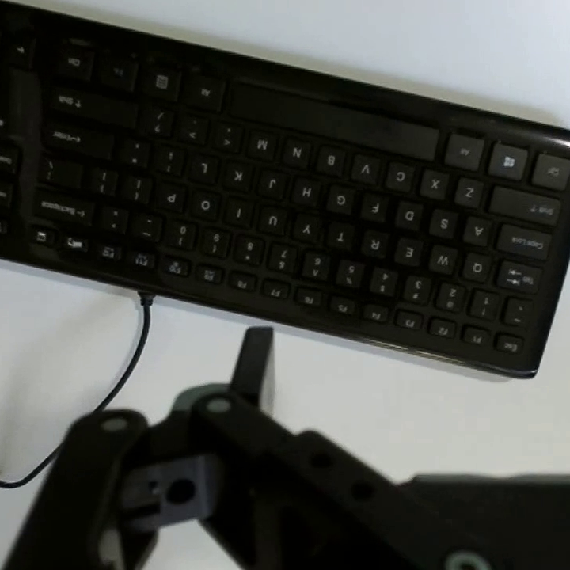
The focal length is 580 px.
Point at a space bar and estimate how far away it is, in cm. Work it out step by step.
Position in the image: (261, 105)
Endpoints: (232, 98), (436, 145)
Size in pixels = sqrt((436 - 232)^2 + (145 - 98)^2) = 209 px
Real size ≈ 11.0 cm
Depth = focal length * real size / size in pixels = 580 * 11.0 / 209 = 30.5 cm
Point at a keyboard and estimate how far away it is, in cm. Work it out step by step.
Position in the image: (328, 204)
Endpoints: (152, 292), (208, 47)
Size in pixels = sqrt((208 - 152)^2 + (292 - 47)^2) = 251 px
Real size ≈ 13.5 cm
Depth = focal length * real size / size in pixels = 580 * 13.5 / 251 = 31.2 cm
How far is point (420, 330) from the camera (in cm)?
31.8
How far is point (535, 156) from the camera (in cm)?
30.5
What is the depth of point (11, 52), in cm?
30.8
